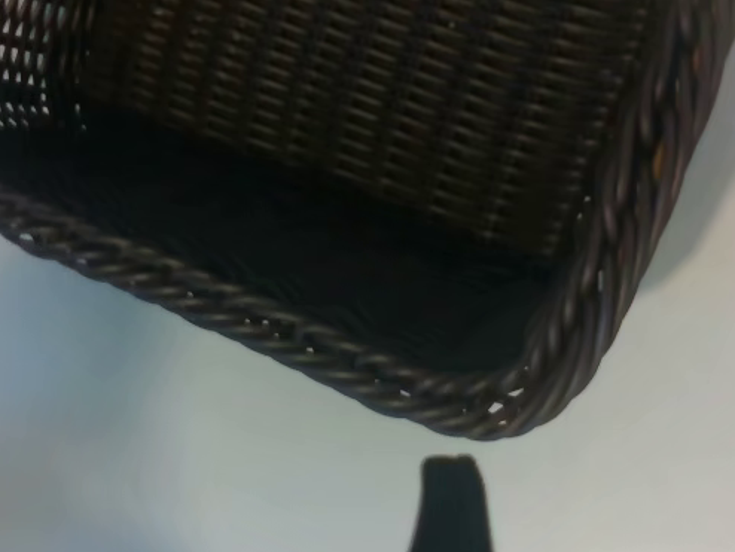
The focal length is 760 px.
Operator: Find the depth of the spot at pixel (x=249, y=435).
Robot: 33.4 centimetres.
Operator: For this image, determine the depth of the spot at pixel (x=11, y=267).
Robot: 38.5 centimetres.
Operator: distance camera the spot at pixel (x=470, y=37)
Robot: 29.5 centimetres.
